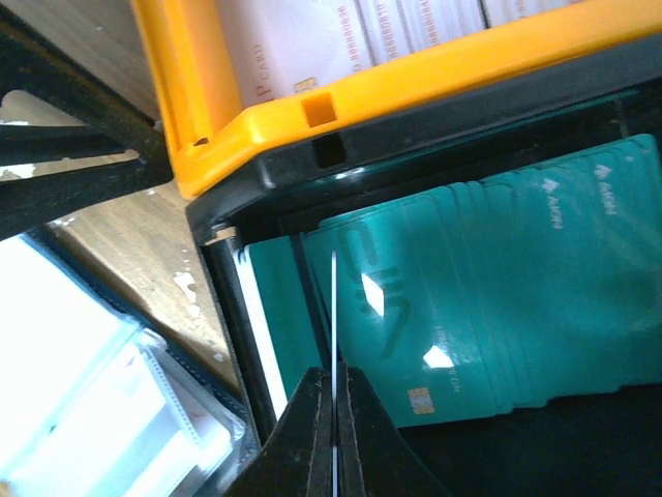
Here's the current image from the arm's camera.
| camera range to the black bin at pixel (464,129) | 0.091 metres. |
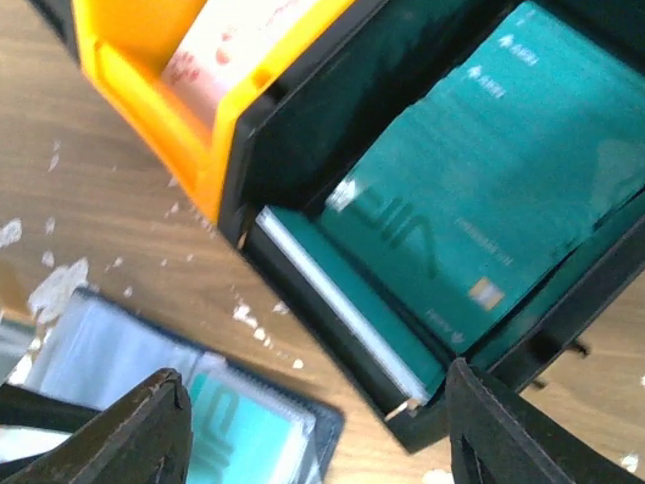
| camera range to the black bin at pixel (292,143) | 0.175 metres. |
